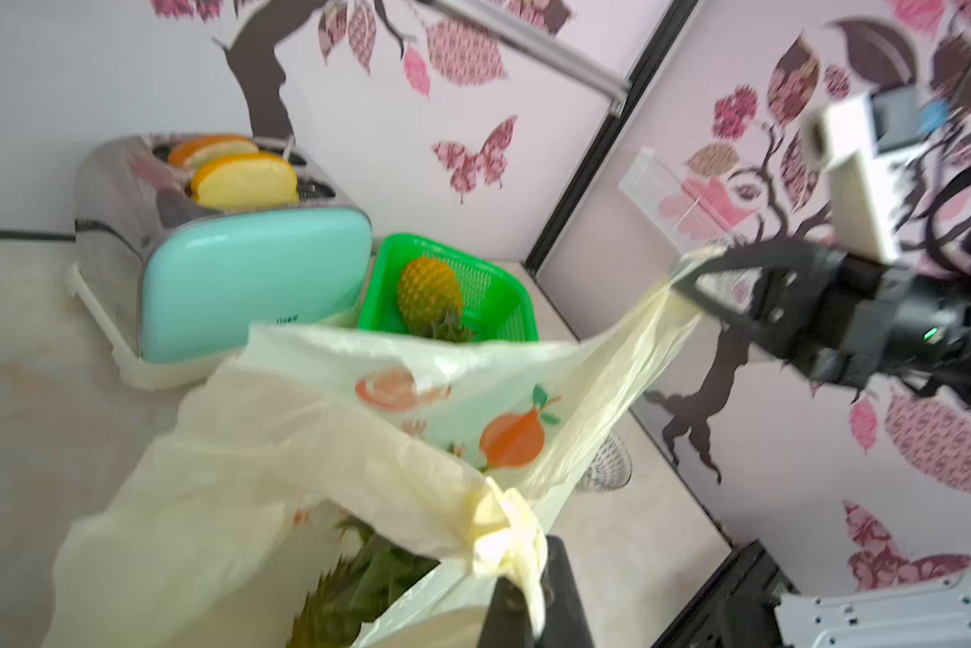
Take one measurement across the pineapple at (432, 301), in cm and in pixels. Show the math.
Actual span ≈ 9.7 cm
Opposite edges: (400, 310), (462, 294)
Apparent span = sqrt((462 - 400)^2 + (310 - 294)^2) = 64 px
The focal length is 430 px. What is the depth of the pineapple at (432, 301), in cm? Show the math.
Depth = focal length * actual span / apparent span = 430 * 9.7 / 64 = 65.2 cm
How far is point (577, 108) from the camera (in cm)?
87.0
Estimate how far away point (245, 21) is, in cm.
51.0
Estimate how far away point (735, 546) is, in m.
0.78
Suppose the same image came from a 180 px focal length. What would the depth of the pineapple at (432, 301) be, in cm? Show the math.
Depth = focal length * actual span / apparent span = 180 * 9.7 / 64 = 27.3 cm
